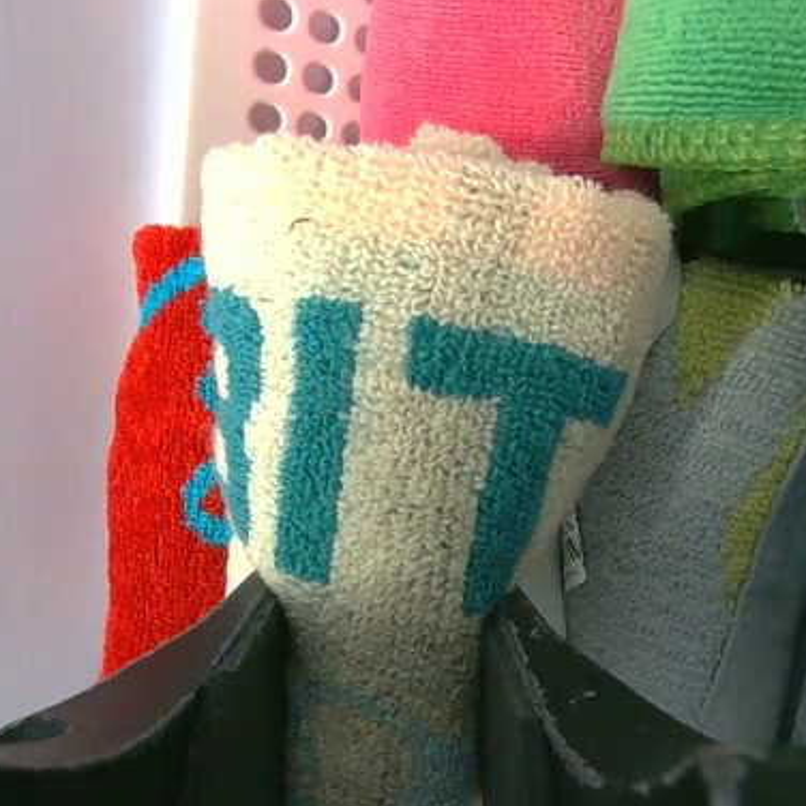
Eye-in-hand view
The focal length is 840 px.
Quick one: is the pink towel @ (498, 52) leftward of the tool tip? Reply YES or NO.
NO
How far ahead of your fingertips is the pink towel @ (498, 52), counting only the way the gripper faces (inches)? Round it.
Roughly 3 in
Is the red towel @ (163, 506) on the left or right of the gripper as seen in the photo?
Left
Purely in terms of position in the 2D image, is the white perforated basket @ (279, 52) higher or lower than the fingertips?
Higher
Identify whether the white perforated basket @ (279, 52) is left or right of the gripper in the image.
Left
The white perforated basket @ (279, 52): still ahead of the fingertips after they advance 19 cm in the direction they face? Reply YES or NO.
NO
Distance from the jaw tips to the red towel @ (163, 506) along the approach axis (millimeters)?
Roughly 21 mm
